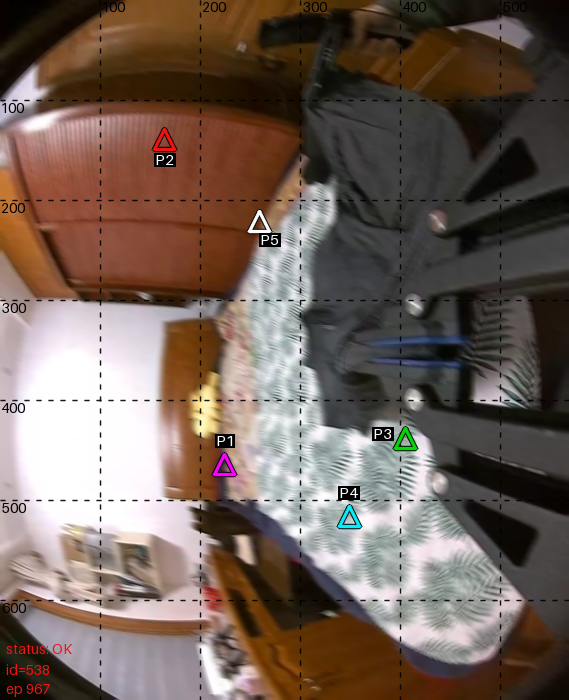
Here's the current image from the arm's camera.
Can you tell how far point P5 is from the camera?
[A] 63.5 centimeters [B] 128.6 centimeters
B
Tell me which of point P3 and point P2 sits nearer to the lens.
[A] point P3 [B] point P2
A
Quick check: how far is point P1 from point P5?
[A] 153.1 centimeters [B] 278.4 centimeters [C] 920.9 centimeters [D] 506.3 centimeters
A
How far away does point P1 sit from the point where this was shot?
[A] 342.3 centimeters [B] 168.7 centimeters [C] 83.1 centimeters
B
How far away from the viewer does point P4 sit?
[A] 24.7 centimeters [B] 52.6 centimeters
B
